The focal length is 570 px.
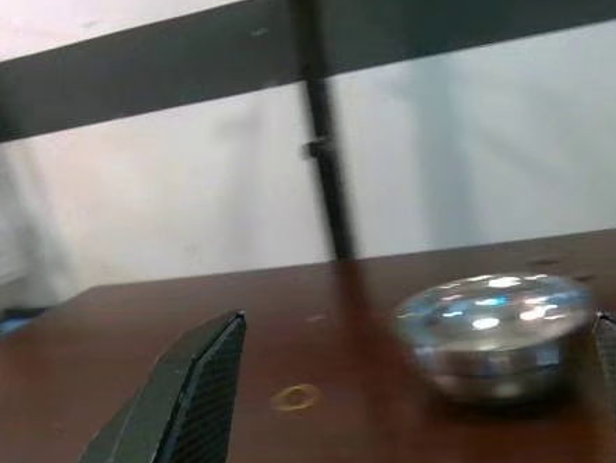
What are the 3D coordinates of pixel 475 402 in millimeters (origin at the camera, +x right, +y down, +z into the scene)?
(125, 127, 406)

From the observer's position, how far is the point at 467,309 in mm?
476

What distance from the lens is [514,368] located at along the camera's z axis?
0.380 m

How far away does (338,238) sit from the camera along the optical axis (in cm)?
112.9

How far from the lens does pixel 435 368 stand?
0.413m

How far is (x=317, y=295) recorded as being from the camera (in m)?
0.772

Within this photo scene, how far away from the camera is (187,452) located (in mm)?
79

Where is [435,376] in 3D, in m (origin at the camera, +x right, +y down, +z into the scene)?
(0.096, 0.110, 0.417)

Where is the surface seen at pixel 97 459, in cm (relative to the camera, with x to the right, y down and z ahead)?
(-2.7, 3.0, 7.5)

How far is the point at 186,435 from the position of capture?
0.079 m

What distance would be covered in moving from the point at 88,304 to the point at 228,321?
3.054 ft

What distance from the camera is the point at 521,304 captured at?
46.3 cm

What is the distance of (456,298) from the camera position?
19.22 inches
